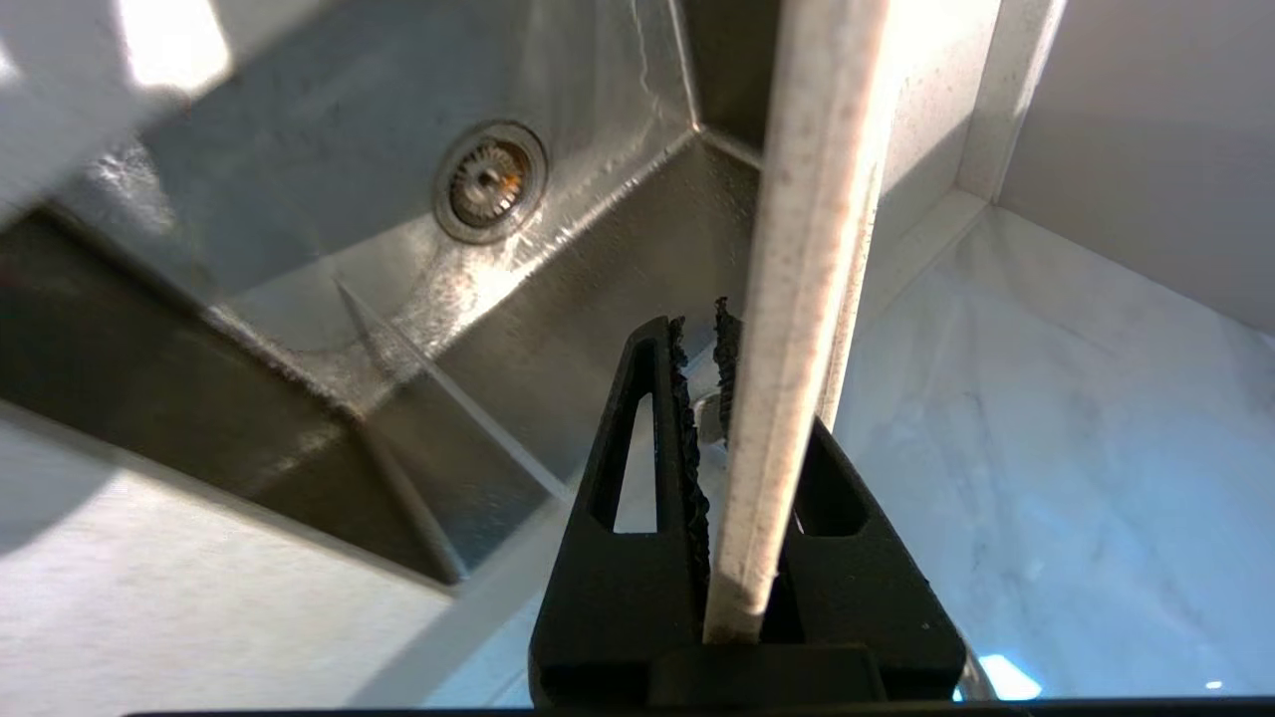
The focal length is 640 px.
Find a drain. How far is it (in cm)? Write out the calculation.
Location: (489, 185)
Endpoints: (475, 242), (505, 123)
Size in pixels = √((505 − 475)² + (242 − 123)²) = 123 px
Real size ≈ 11.2 cm
Depth = focal length × real size / size in pixels = 640 × 11.2 / 123 = 58.3 cm
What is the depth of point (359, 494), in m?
0.491
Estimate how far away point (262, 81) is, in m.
0.406
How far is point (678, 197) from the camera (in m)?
0.671
